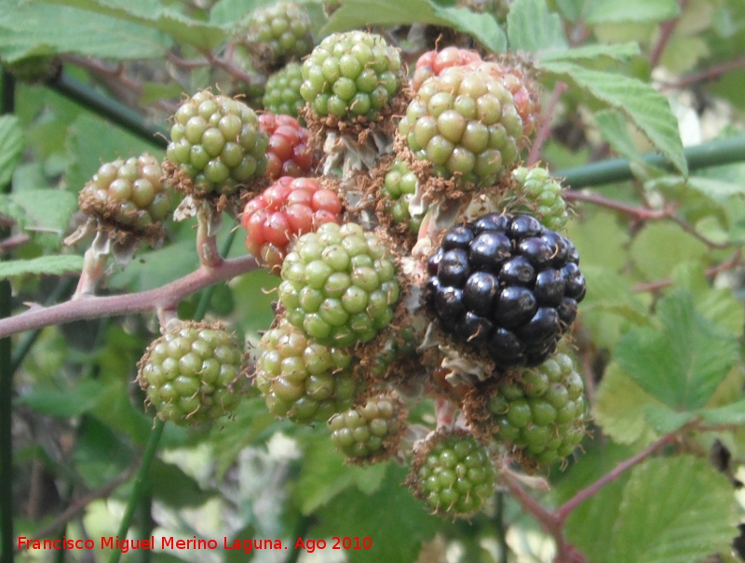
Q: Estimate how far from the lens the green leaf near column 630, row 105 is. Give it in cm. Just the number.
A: 13.2
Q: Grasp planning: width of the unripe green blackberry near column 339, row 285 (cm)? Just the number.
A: 1.3
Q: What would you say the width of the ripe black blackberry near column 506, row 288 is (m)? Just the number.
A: 0.016
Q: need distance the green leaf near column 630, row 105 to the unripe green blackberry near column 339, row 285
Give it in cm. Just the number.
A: 4.8
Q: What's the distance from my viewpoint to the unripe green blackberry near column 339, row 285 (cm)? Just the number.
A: 10.8
